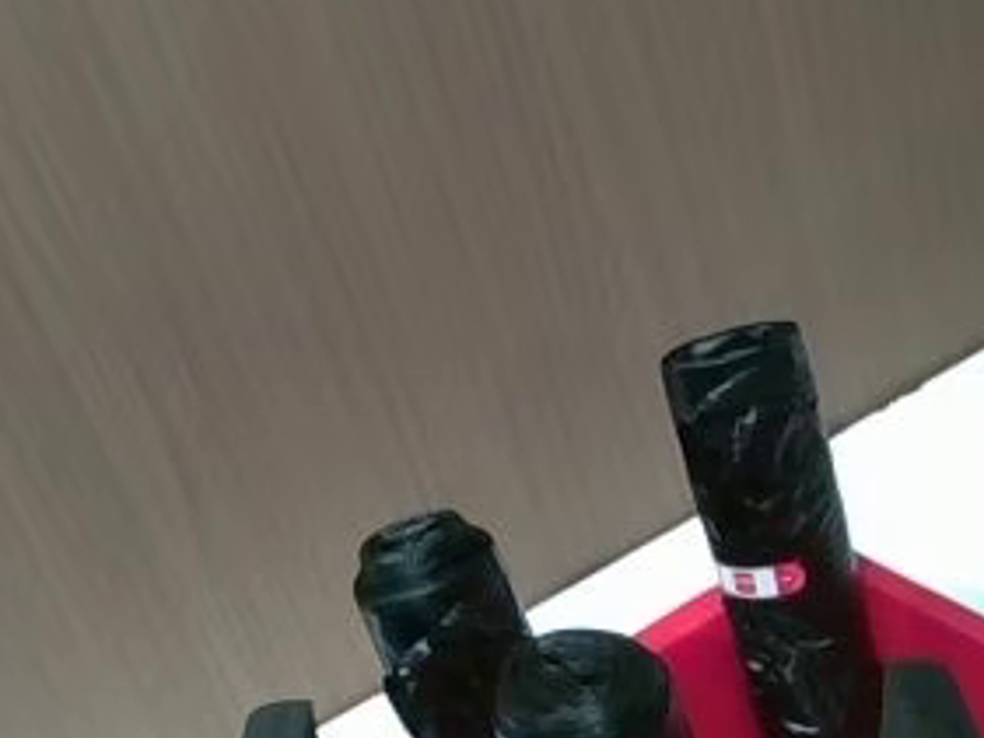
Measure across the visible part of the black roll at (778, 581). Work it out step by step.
Actual size ≈ 4.3 cm
Opposite edges: (726, 595), (855, 561)
Size in the image = sqrt((855 - 726)^2 + (595 - 561)^2) = 133 px
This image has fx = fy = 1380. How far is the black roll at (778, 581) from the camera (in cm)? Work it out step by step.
Depth = focal length * actual size / size in the image = 1380 * 4.3 / 133 = 44.6 cm
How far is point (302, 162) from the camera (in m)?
0.552
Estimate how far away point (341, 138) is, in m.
0.557
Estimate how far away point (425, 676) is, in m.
0.375
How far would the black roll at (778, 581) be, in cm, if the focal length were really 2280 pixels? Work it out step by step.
Depth = focal length * actual size / size in the image = 2280 * 4.3 / 133 = 73.7 cm
